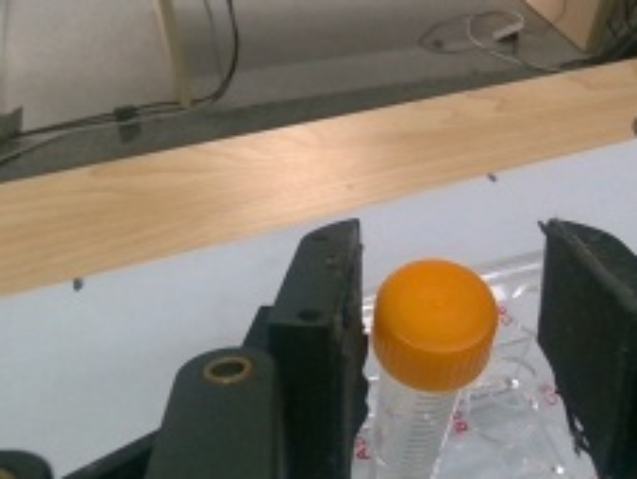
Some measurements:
Input: please estimate depth for the point at (188,24)
Output: Measured from the camera, the point at (188,24) is 1.84 m away.
Input: Could you estimate how much farther the point at (69,83) is from the camera than the orange cap at (434,330)?
Output: From the camera, the point at (69,83) is more distant than the orange cap at (434,330) by 1.55 m.
Input: How far is the point at (496,75) located from the orange cap at (434,330)?
Output: The vector from the point at (496,75) to the orange cap at (434,330) has a length of 1.69 m.
Input: Distance from camera: which is greater, the point at (32,384) or the point at (239,21)?
Output: From the camera's viewpoint, the farther of the point at (32,384) and the point at (239,21) is the point at (239,21).
Input: Who's farther from the camera here, the point at (128,279) or the point at (496,75)?
Output: Depth comparison of the point at (128,279) and the point at (496,75): the farther is the point at (496,75).
Input: Depth reading at the point at (80,38)?
Output: The estimated depth of the point at (80,38) from the camera is 1.81 m.
Input: Find the distance between the point at (239,21) and the point at (69,83).
Output: From the point at (239,21) to the point at (69,83) it is 0.52 m.
